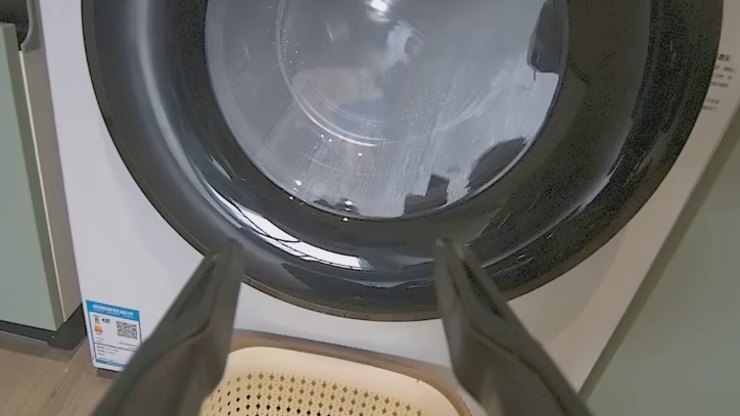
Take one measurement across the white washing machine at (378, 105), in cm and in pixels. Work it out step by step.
Real size ≈ 58.8 cm
Edge pixels: (52, 105), (735, 105)
Size in pixels = 735 − 52 = 683 px
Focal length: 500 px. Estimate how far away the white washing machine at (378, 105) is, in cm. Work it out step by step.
Distance from the camera = focal length × real size ÷ size in pixels = 500 × 58.8 ÷ 683 = 43.0 cm
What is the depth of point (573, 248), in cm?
42.1
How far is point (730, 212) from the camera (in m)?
0.43
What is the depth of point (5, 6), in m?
0.43
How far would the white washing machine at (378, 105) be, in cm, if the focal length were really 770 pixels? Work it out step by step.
Distance from the camera = focal length × real size ÷ size in pixels = 770 × 58.8 ÷ 683 = 66.3 cm
